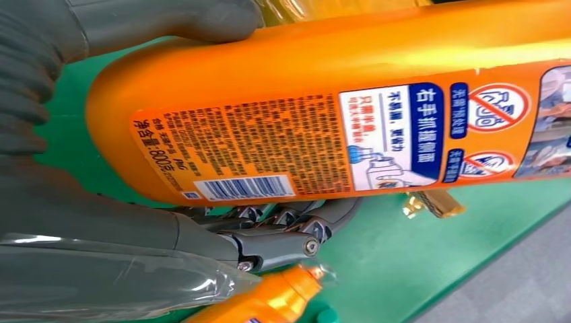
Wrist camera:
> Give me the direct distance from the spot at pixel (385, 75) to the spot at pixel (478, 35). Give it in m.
0.025 metres
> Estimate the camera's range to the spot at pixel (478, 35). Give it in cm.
7.8 centimetres
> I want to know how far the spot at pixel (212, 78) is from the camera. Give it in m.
0.089 metres
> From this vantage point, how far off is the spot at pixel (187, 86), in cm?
9.0 centimetres
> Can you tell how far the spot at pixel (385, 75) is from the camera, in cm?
8.1 centimetres
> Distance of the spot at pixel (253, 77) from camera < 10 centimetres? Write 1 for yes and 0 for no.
1
